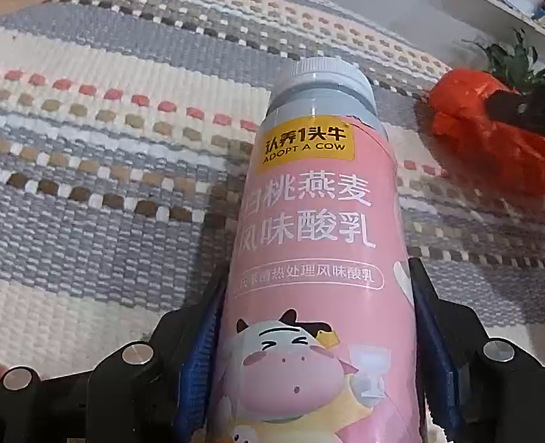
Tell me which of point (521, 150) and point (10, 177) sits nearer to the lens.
point (10, 177)
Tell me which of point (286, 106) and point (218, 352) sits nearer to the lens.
point (218, 352)
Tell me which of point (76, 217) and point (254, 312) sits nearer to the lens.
point (254, 312)
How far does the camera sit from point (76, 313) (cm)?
12.8
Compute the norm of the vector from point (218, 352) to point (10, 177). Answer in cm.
11.6
